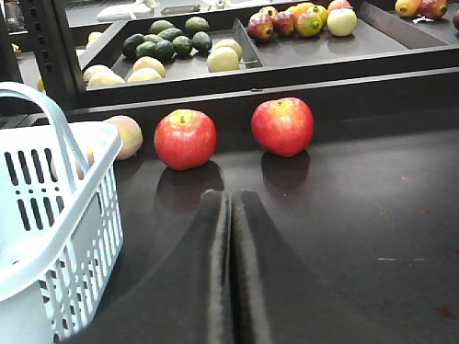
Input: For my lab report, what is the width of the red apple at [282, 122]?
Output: 9.6cm, roughly.
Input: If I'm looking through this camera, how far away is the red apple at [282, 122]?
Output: That's 68.8cm.
